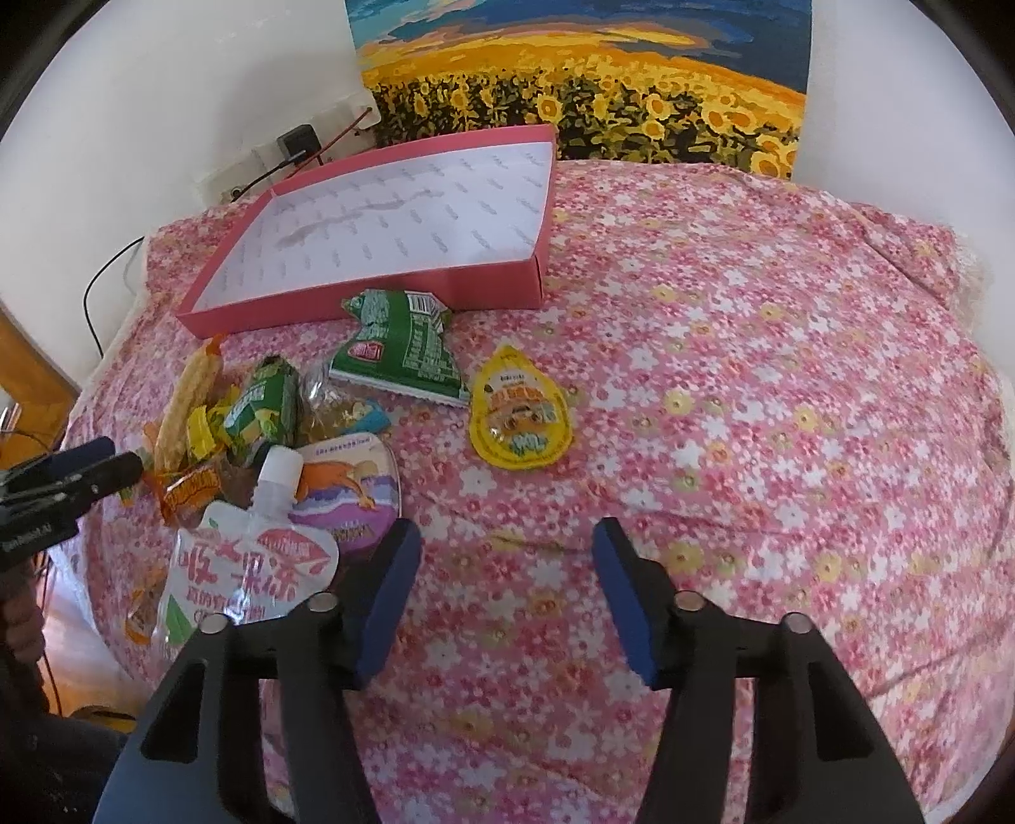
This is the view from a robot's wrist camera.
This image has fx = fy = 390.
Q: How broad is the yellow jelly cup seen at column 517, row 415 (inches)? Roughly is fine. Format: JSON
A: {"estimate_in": 2}
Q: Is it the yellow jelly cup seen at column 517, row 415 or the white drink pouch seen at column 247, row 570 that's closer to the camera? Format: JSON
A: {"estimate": "white drink pouch"}
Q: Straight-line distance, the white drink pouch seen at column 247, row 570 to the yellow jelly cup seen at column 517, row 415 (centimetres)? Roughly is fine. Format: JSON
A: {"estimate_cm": 11}
